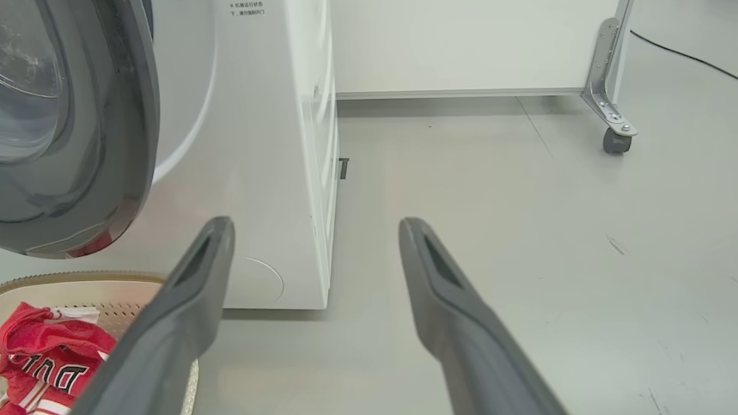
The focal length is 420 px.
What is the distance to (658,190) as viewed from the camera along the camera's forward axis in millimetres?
853

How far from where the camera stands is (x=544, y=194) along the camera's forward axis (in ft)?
2.761

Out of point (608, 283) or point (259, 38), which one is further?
point (608, 283)

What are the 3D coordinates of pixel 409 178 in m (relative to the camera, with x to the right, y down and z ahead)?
(0.079, -0.060, 0.880)

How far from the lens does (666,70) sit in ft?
4.217

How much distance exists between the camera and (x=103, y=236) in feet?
1.142

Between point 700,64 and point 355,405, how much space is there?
4.580 ft

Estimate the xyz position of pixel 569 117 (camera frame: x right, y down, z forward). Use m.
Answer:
(0.468, -0.215, 1.074)

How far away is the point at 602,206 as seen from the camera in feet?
2.667

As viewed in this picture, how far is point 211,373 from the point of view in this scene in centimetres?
52.8

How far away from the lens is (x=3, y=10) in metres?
0.354

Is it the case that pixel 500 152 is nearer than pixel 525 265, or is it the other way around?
pixel 525 265

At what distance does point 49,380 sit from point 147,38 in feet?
1.328

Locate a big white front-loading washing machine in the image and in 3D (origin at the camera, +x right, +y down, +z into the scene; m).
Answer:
(265,141), at (-0.100, -0.065, 0.402)

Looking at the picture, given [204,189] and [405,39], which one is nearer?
[204,189]

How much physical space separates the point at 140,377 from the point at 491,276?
66.4 centimetres

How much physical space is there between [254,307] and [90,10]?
1.446 ft

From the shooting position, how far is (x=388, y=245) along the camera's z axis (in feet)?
2.374
